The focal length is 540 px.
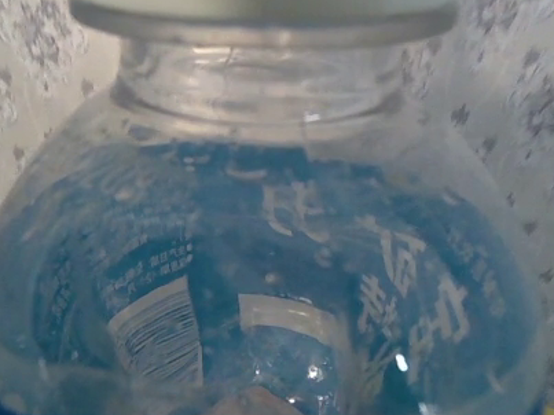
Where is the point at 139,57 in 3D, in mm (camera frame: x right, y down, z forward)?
(-87, -95, 329)

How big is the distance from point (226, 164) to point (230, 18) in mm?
86

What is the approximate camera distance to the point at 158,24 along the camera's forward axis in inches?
12.04

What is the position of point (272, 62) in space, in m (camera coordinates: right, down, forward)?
(-0.003, -0.084, 0.308)

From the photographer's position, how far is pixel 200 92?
0.309m

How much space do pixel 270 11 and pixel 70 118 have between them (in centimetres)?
17.2

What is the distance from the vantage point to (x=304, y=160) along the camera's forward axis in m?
0.293

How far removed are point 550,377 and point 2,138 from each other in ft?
1.743

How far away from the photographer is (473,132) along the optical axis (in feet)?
1.273

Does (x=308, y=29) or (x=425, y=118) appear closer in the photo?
(x=308, y=29)

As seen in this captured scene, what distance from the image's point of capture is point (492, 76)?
36.4cm

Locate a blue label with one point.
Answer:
(248,298)

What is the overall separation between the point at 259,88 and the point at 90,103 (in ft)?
0.442

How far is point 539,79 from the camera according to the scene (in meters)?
0.365

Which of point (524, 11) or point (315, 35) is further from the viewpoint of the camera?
point (524, 11)

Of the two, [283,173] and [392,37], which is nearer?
[283,173]

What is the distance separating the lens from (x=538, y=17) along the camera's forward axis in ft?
1.118

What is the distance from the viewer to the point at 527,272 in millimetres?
462
